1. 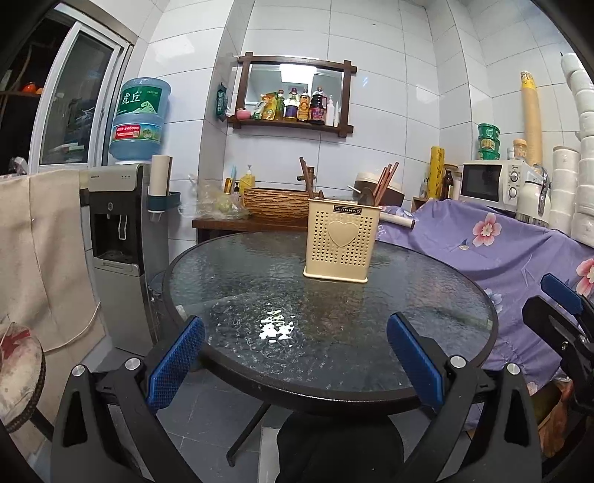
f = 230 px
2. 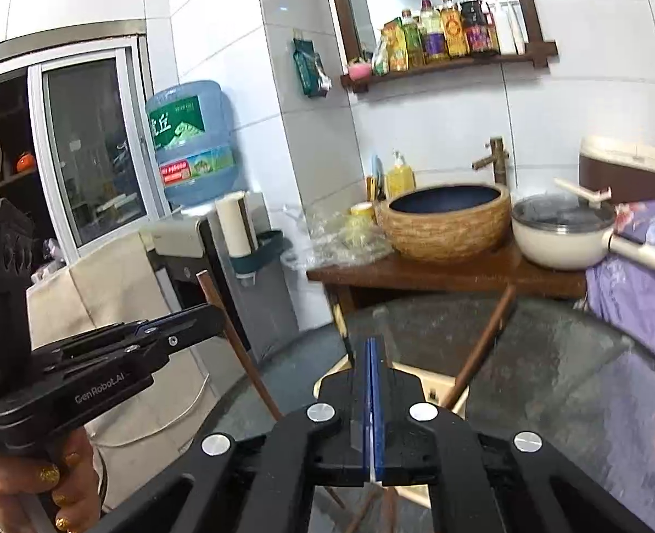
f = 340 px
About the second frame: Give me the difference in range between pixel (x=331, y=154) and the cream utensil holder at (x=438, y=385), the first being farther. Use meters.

0.844 m

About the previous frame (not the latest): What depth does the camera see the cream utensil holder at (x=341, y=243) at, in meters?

0.434 m

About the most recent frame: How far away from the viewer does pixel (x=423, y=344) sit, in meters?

0.597 m

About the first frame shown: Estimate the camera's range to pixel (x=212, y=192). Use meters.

1.019 m

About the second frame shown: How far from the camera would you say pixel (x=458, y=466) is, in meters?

0.059 m

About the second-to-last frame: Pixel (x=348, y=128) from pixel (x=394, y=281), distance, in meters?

1.126 m

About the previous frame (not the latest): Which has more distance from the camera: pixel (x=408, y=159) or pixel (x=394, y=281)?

pixel (x=408, y=159)

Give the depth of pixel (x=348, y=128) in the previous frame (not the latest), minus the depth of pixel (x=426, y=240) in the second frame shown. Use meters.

0.416 m

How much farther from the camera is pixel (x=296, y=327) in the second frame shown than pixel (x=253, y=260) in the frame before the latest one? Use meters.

0.754 m

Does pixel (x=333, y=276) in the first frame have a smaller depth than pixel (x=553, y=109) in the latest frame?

yes

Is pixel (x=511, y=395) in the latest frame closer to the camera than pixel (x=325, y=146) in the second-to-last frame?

yes

